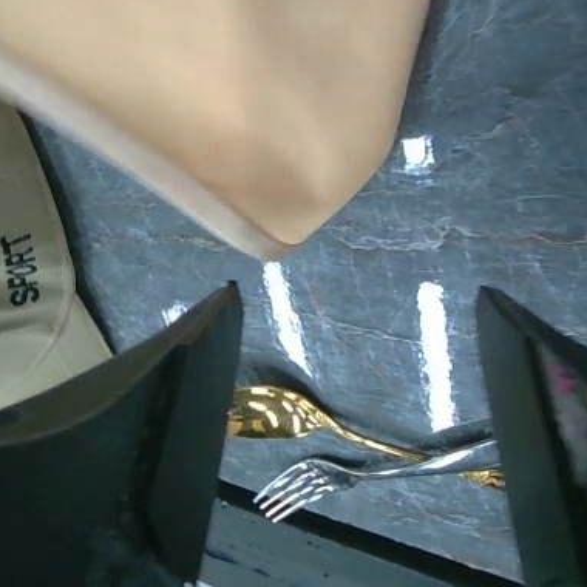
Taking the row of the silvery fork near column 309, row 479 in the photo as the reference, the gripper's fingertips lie above it.
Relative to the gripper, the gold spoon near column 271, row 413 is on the left.
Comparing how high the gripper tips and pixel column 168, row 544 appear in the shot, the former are higher.
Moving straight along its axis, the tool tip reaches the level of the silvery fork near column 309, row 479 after 1.0 cm.
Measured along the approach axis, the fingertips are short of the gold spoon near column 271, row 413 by 2.0 cm.
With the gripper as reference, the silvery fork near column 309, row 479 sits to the left.
